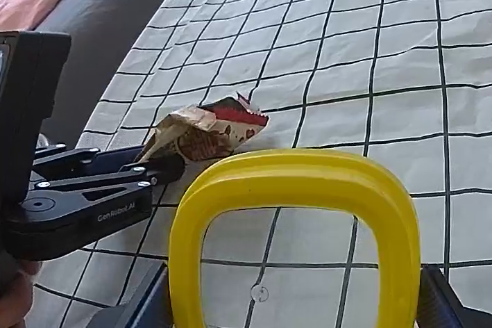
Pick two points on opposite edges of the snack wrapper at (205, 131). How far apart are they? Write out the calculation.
Real span ~ 8.3 cm
Edges: (144, 146), (267, 117)
Span in pixels = sqrt((267 - 144)**2 + (146 - 117)**2) = 126 px
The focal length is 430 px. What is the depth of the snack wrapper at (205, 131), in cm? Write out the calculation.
Depth = focal length * real span / span in pixels = 430 * 8.3 / 126 = 28.3 cm
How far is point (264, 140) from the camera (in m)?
0.284
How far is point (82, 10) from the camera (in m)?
0.675
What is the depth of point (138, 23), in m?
0.764
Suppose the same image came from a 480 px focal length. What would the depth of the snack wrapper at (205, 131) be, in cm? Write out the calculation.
Depth = focal length * real span / span in pixels = 480 * 8.3 / 126 = 31.6 cm
